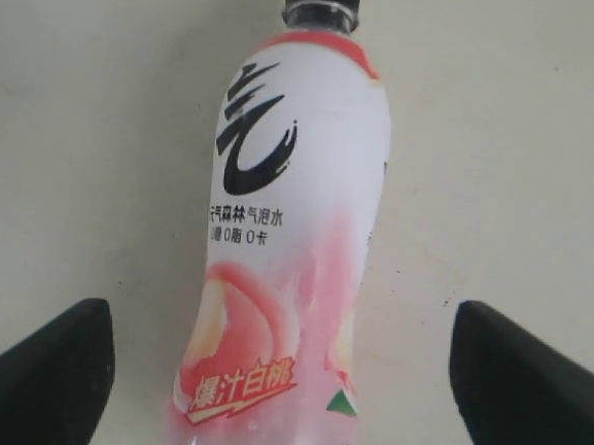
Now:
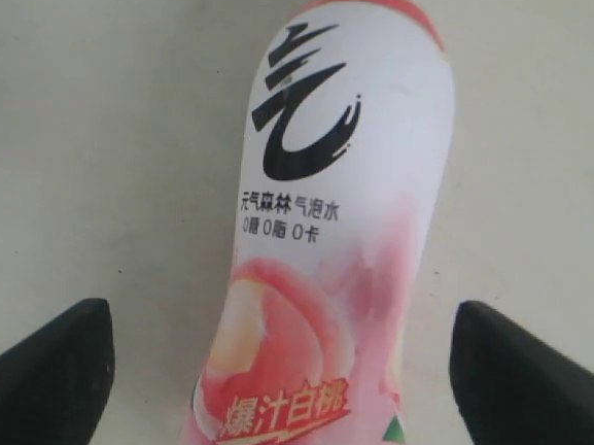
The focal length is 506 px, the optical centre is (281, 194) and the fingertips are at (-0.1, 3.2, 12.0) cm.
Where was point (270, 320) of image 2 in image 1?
[230, 312]
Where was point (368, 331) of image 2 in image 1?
[311, 317]
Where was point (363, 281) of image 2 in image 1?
[306, 276]
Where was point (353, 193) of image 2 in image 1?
[295, 201]
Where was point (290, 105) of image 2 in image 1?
[242, 132]
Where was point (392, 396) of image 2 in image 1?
[338, 373]
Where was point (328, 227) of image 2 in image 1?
[274, 231]
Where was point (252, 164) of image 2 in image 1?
[216, 182]
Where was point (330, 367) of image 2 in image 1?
[279, 348]
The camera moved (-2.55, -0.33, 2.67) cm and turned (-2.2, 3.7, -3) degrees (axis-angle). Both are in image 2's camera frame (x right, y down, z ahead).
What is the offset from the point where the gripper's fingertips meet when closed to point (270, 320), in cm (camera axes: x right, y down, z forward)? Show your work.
Same point in image 1: (230, 312)
Lens distortion: small
Without the rotation = (230, 312) rotated by (2.2, -3.7, 3) degrees = (192, 289)
Parallax in x = 192 − 270 = -78 px
Pixels from centre = 192 − 281 = -89 px
Depth = (focal length × move right − pixels from centre × move ahead) / parallax = (506 × (-2.55) − (-89) × 2.67) / (-78) = (-1290.3 − (-237.63)) / (-78) = -1052.67 / (-78) = 13.5 cm
Right of the camera = (x − centre x) × depth / focal length = (270 − 281) × 13.5 / 506 = -0.3 cm
Down from the camera = (y − centre y) × depth / focal length = (320 − 194) × 13.5 / 506 = 3.4 cm
Offset = (right, down, depth) − fingertips = (-0.3, 3.4, 13.5) − (-0.1, 3.2, 12.0) = (-0.2, 0.2, 1.5) cm
Between the fingers? maybe
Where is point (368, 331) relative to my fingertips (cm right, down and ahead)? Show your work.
Same point in image 1: (311, 317)
Lens distortion: small
Without the rotation = (311, 317) rotated by (2.2, -3.7, 3) degrees = (272, 297)
Parallax in x = 272 − 368 = -96 px
Pixels from centre = 272 − 281 = -9 px
Depth = (focal length × move right − pixels from centre × move ahead) / parallax = (506 × (-2.55) − (-9) × 2.67) / (-96) = (-1290.3 − (-24.03)) / (-96) = -1266.27 / (-96) = 13.2 cm
Right of the camera = (x − centre x) × depth / focal length = (368 − 281) × 13.2 / 506 = 2.3 cm
Down from the camera = (y − centre y) × depth / focal length = (331 − 194) × 13.2 / 506 = 3.6 cm
Offset = (right, down, depth) − fingertips = (2.3, 3.6, 13.2) − (-0.1, 3.2, 12.0) = (2.4, 0.4, 1.2) cm
Between the fingers? maybe
